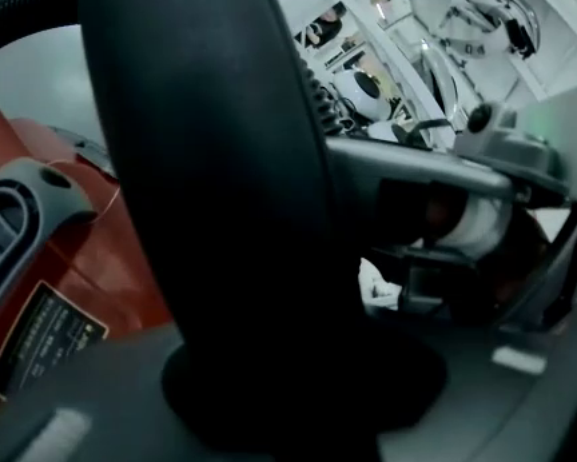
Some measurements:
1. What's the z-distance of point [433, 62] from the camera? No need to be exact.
658 millimeters
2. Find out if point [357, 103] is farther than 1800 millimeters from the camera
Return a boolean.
False
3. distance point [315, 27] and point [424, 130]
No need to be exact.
1552 millimeters
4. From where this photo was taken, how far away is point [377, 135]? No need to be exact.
765 millimeters
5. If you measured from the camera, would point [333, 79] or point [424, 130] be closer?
Point [424, 130]
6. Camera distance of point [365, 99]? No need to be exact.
820 millimeters
